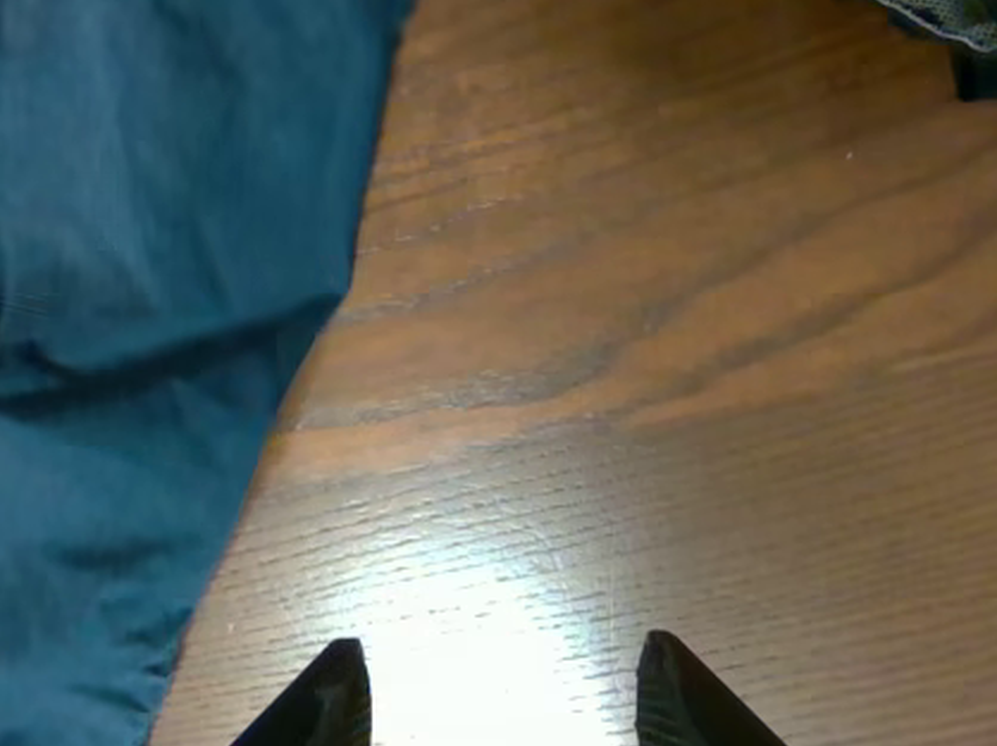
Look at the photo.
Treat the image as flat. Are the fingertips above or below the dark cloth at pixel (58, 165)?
below

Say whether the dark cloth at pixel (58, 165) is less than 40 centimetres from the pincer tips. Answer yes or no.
yes

